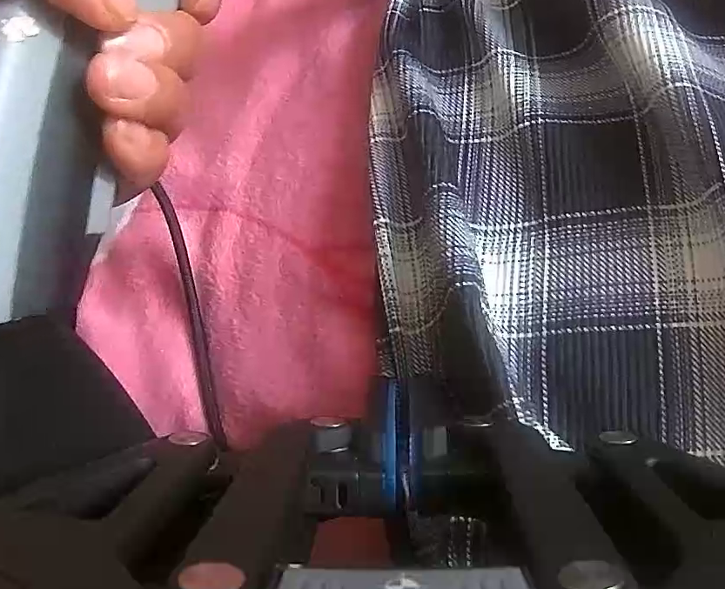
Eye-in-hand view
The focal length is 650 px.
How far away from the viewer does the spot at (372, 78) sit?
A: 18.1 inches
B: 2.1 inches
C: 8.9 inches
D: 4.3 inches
C
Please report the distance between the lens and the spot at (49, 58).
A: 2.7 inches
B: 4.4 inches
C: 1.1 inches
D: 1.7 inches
B
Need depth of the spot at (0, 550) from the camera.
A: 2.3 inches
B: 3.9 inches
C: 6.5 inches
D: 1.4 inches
A
